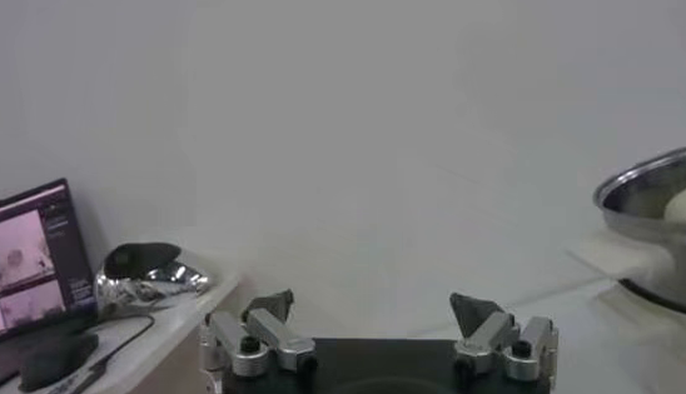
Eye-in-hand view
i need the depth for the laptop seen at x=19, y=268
The laptop seen at x=19, y=268 sits about 0.774 meters away.
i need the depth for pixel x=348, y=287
Pixel x=348, y=287 sits about 0.724 meters away.
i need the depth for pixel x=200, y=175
Pixel x=200, y=175 sits about 0.729 meters away.
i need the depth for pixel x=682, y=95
Pixel x=682, y=95 sits about 0.601 meters away.
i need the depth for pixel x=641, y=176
Pixel x=641, y=176 sits about 0.450 meters away.
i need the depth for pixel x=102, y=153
Pixel x=102, y=153 sits about 0.747 meters away.
